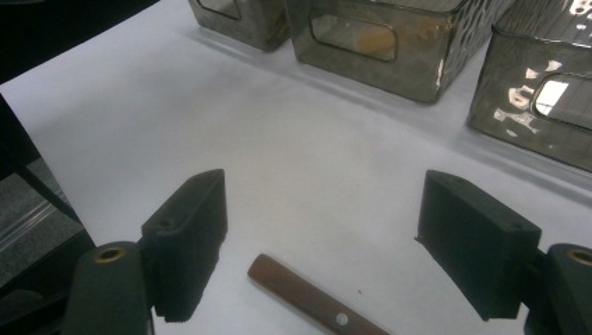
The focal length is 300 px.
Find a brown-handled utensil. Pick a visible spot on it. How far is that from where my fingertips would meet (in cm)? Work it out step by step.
Where the fingertips would meet: pixel (319, 185), depth ~ 11.2 cm
Brown-handled utensil: pixel (312, 296), depth ~ 16.6 cm
Forward = object depth - fingertip depth = 16.6 - 11.2 = 5.4 cm
Right of the fingertips ~ 0.0 cm
Down from the fingertips ~ 6.4 cm
Total distance = sqrt(forward**2 + right**2 + down**2) = sqrt(5.4**2 + 0.0**2 + 6.4**2) = 8.4 cm
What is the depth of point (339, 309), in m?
0.16
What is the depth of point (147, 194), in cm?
24.6
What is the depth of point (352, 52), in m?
0.26
